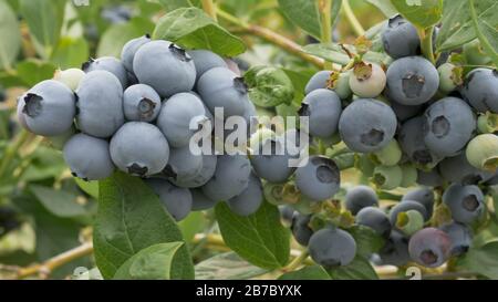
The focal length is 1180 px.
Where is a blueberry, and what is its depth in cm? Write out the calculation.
Location: (100, 104)
Endpoints: (100, 71), (100, 136)
Apparent span = 136 - 71 = 65 px
Actual span ~ 1.7 cm
Depth = focal length * actual span / apparent span = 1180 * 1.7 / 65 = 30.9 cm
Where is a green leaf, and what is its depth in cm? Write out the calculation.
Location: (133, 226)
Endpoints: (99, 188), (182, 278)
Apparent span = sqrt((182 - 99)**2 + (278 - 188)**2) = 122 px
Actual span ~ 3.3 cm
Depth = focal length * actual span / apparent span = 1180 * 3.3 / 122 = 31.9 cm
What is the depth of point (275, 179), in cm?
34.0
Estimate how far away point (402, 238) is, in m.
0.389
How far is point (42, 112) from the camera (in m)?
0.298
